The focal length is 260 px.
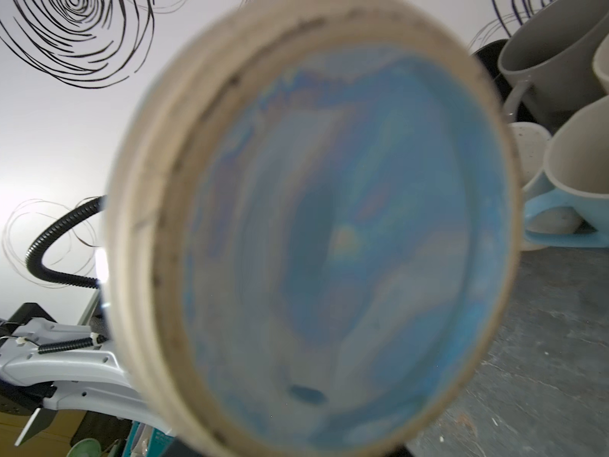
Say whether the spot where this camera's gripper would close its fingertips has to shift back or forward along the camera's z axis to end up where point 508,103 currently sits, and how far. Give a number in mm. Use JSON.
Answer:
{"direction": "forward", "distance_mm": 167}

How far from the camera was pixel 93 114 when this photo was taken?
520 mm

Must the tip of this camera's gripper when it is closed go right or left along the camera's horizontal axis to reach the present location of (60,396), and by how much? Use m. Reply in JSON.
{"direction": "left", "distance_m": 0.325}

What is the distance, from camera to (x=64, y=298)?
598mm

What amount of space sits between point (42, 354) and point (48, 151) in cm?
45.5

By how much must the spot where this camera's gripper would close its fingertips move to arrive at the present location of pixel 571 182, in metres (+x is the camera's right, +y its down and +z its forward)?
(0.201, -0.081, 0.107)

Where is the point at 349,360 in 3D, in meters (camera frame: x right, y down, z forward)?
(0.012, 0.034, 0.071)

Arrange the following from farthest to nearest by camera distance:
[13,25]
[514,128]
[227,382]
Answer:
[13,25], [514,128], [227,382]

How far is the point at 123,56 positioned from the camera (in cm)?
51.2

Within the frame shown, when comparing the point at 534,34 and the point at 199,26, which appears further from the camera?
the point at 199,26

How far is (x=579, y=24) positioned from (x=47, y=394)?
0.71m

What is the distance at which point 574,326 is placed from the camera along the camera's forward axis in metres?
0.23

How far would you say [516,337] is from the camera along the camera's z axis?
0.841 feet

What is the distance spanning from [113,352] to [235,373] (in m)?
0.31

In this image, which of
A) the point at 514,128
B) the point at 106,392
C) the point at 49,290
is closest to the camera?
the point at 514,128

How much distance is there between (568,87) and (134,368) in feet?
1.19

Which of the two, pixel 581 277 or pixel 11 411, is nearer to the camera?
pixel 581 277

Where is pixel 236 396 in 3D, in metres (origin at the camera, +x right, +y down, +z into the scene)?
(-0.017, 0.039, 0.062)

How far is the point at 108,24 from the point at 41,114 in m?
0.23

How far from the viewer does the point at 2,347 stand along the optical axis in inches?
10.74

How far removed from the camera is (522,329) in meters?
0.26

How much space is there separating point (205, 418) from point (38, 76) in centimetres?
74.5

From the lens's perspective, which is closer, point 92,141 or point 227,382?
point 227,382

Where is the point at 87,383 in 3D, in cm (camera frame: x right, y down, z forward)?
(-30.7, 20.5, 33.8)

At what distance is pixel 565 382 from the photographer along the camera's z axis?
0.722 feet

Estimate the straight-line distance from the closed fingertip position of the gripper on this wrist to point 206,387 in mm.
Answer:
39

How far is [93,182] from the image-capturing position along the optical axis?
551mm
